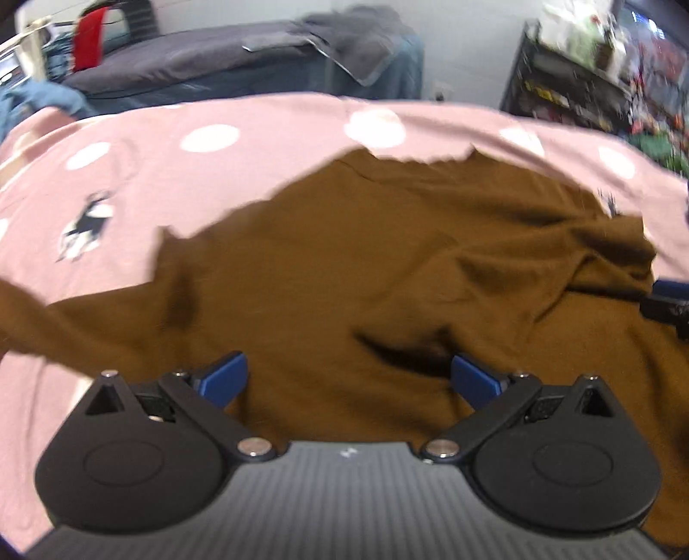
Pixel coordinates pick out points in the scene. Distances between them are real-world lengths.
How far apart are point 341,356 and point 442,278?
0.266 feet

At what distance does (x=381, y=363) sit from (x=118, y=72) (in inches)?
50.11

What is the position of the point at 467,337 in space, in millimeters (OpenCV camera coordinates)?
(67, 33, 167)

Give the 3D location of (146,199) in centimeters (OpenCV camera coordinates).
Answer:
(-19.2, -7.5, 25.9)

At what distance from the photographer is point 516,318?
7.37 inches

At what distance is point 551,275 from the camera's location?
205 millimetres

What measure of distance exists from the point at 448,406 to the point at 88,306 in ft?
0.777

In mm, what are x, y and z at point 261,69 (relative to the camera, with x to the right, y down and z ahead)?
(-208, -513, 651)

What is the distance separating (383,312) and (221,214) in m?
0.161

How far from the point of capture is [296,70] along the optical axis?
0.638 meters

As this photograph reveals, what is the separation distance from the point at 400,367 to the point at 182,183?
25.9 centimetres

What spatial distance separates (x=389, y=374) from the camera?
0.541 ft

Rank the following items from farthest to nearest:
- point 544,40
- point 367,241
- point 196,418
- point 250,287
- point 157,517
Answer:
point 544,40 > point 367,241 > point 250,287 > point 196,418 > point 157,517

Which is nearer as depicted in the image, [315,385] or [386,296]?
[315,385]

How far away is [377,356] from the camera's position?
171 mm

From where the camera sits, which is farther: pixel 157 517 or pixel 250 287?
pixel 250 287

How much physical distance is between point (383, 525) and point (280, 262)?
0.179 meters

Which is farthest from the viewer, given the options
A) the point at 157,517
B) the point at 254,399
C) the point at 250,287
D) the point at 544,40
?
the point at 544,40

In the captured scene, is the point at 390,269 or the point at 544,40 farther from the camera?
the point at 544,40

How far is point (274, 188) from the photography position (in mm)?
277

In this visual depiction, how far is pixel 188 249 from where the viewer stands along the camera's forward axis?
0.210m

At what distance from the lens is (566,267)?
0.208m

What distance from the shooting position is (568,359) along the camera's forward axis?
0.554ft
